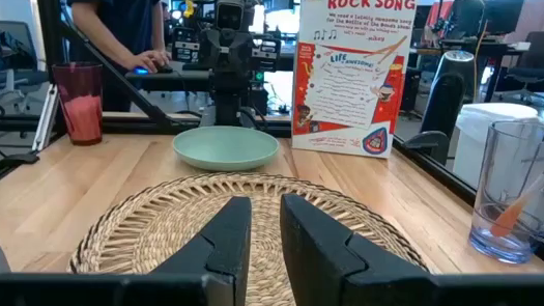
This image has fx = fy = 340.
Question: Would the gripper still be short of the orange-handled spoon @ <516, 210> after advancing 19 inches in the direction it points? Write 1 for yes and 0 for no.
Answer: 0

Question: What is the lateral distance, with direction, from the gripper tips to the orange-handled spoon @ <516, 210> (inches)?
Answer: right 11.2

